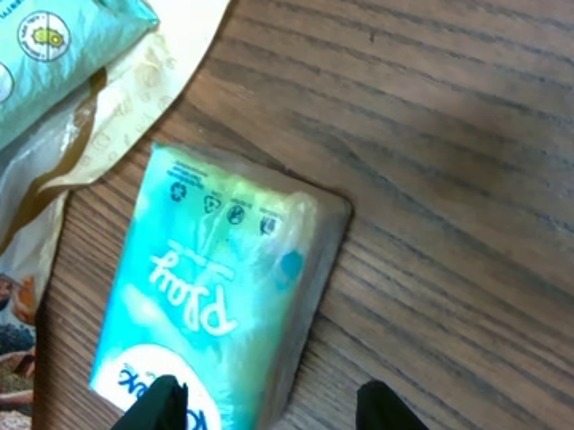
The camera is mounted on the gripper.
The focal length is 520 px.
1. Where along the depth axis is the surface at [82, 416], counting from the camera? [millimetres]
It's 178 millimetres away.
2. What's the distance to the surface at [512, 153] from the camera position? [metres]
Roughly 0.129 metres.
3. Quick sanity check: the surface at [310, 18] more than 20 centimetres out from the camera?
No
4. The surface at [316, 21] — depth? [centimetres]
14.4 centimetres or so.
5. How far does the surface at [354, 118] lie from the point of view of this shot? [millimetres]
Maybe 142 millimetres.
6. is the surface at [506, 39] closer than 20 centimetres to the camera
Yes
